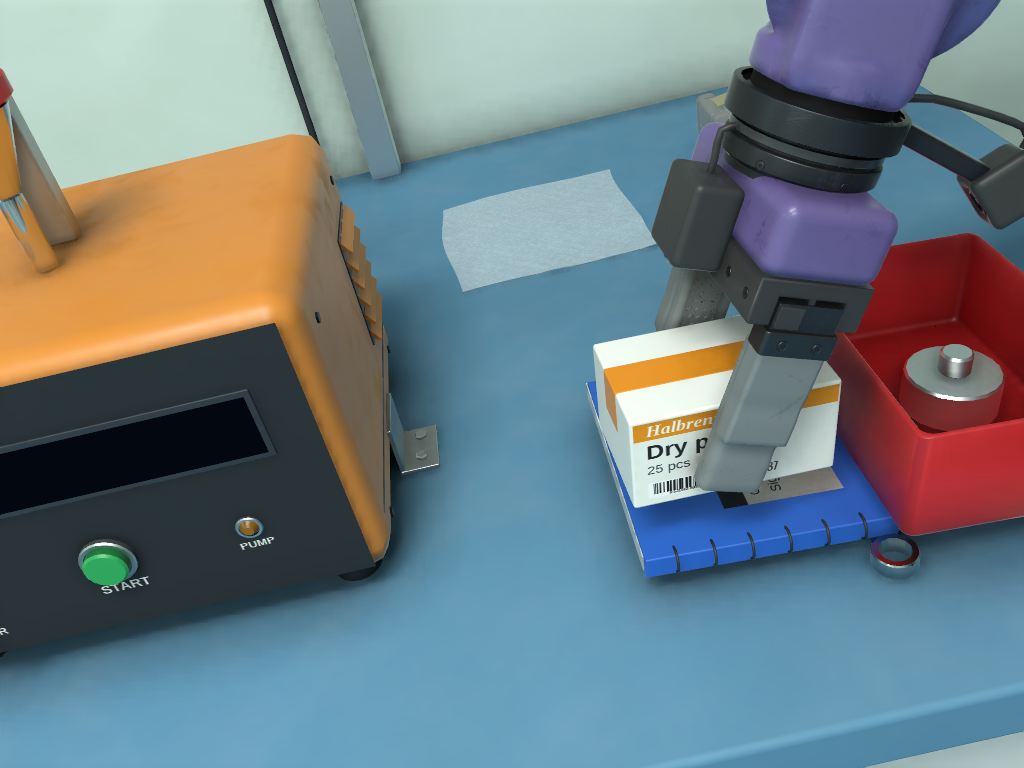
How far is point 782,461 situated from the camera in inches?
16.40

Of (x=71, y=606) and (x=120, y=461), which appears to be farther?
(x=71, y=606)

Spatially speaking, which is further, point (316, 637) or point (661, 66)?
point (661, 66)

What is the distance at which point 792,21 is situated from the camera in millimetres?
327

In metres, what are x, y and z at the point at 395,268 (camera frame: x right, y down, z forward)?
(-0.098, -0.097, 0.774)

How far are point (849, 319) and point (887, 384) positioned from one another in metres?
0.169

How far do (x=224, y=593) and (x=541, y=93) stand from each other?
645mm

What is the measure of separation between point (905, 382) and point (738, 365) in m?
0.151

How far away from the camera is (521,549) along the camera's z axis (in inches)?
19.24

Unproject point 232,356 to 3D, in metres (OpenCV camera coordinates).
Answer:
(-0.118, -0.012, 0.390)

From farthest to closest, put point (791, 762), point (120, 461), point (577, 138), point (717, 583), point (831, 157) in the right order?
point (577, 138) > point (717, 583) > point (120, 461) > point (791, 762) > point (831, 157)

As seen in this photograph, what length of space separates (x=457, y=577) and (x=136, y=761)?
17.3cm

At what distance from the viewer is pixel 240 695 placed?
448 millimetres

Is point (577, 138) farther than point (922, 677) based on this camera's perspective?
Yes

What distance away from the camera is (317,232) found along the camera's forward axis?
0.468 metres

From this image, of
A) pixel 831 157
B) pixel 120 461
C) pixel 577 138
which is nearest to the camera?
pixel 831 157

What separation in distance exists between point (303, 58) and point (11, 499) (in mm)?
603

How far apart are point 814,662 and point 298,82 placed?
0.717m

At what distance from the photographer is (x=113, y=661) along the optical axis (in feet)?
1.582

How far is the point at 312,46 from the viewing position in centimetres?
88.8

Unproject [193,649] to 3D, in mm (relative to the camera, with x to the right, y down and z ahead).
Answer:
(-165, 138, 478)

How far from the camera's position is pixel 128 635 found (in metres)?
0.495

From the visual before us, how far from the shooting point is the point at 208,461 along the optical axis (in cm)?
41.8
